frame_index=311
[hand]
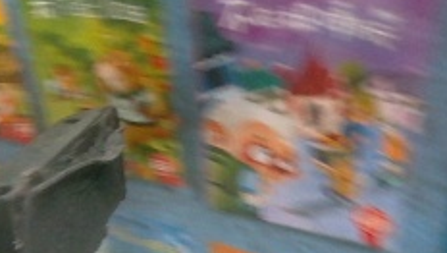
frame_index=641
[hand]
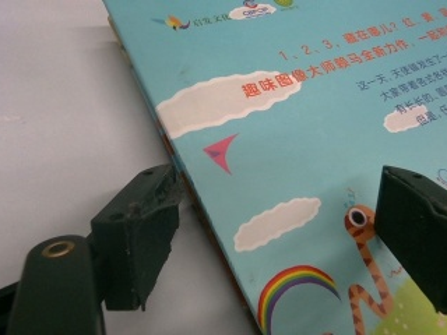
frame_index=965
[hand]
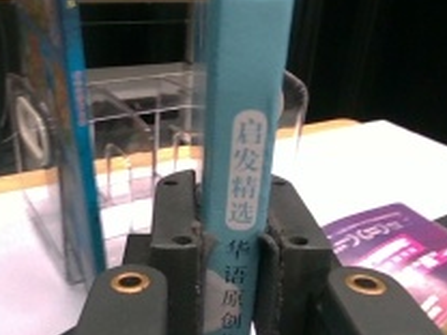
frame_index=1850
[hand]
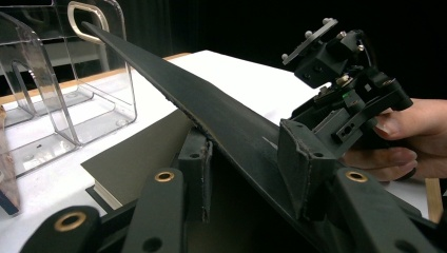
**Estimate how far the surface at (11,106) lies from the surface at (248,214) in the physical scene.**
34.7 centimeters

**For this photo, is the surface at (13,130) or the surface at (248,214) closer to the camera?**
the surface at (248,214)

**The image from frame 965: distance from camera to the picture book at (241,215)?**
8.2 centimeters

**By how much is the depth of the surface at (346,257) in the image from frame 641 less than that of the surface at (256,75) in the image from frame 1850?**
41.7 centimeters

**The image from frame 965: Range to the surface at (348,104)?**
174.7 centimeters

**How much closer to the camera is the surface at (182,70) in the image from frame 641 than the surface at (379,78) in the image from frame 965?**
165.2 centimeters

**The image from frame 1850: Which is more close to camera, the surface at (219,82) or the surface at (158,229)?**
the surface at (158,229)

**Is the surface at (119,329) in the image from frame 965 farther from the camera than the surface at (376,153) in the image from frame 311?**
no

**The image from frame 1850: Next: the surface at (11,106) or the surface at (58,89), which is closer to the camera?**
the surface at (58,89)

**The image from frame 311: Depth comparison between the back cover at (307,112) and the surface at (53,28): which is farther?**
the surface at (53,28)

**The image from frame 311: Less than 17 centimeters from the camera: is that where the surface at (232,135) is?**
yes

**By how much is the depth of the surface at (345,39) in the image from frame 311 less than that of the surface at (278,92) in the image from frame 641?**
2.6 centimeters

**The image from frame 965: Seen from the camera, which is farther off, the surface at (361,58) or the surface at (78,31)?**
the surface at (361,58)

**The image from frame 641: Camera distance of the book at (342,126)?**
10.5 centimeters

